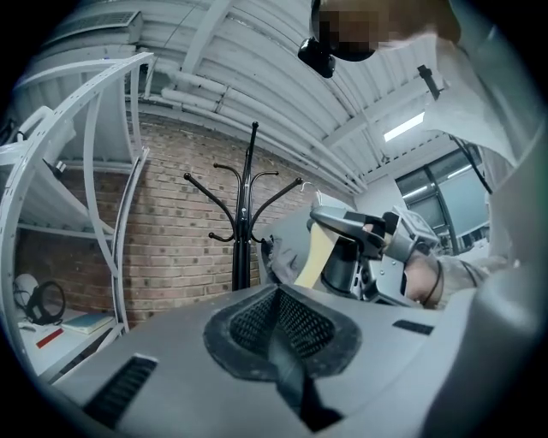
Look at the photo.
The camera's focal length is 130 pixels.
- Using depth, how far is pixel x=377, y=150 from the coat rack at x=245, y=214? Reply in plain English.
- Close to 310.3 centimetres.
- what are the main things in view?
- A black coat rack, a brick wall, a white curved frame, ceiling pipes, a strip light and part of a person.
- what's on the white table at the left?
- A round black thing that looks like headphones is on the table, next to a flat book-like item and a small red item.
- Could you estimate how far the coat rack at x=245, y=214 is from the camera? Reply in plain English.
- The camera is 41.1 centimetres from the coat rack at x=245, y=214.
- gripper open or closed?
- Can't tell from this view
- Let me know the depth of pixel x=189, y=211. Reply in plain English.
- Roughly 76.0 centimetres.
